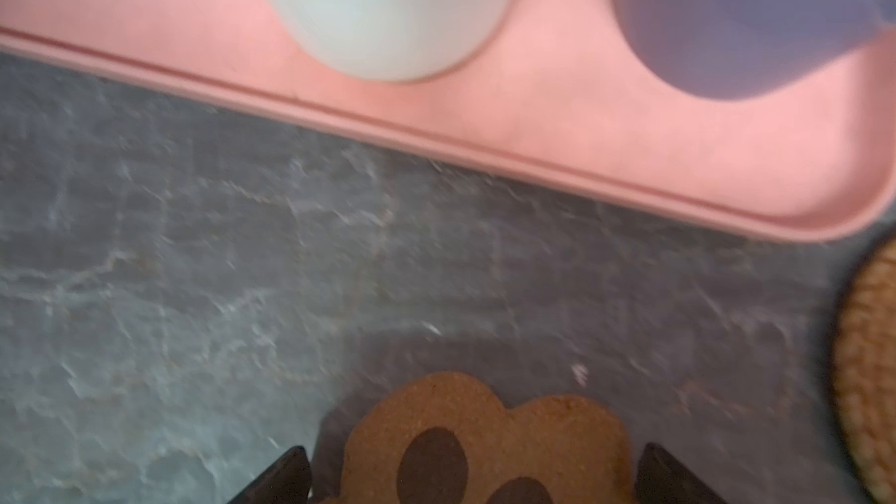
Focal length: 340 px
Estimate how far the paw-print coaster at (480, 482) sits to the left or right of the gripper tips. In centimeters, please. right 0.4
What distance is the paw-print coaster at (480, 482) from the camera at, in centimeters? Just the number. 9.9
